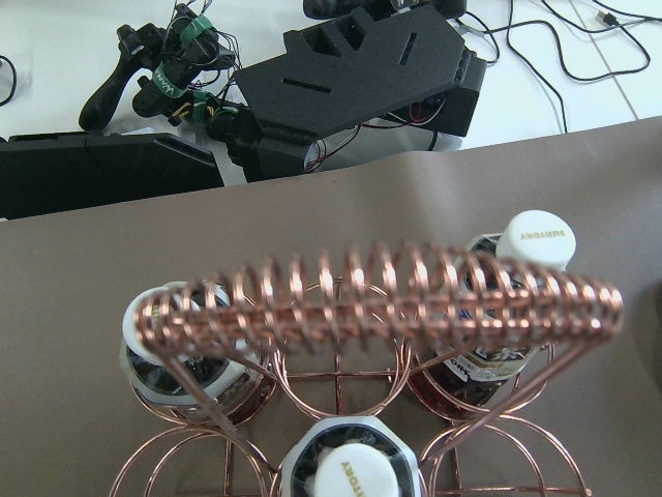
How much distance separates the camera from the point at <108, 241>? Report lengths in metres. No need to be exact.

0.45 metres

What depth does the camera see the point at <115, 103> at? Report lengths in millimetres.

598 millimetres

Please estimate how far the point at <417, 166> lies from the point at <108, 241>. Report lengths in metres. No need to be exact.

0.30 metres

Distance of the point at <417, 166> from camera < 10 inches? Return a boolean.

false

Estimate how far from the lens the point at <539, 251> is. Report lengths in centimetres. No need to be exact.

21 centimetres

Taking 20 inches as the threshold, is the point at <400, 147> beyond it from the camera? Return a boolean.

true

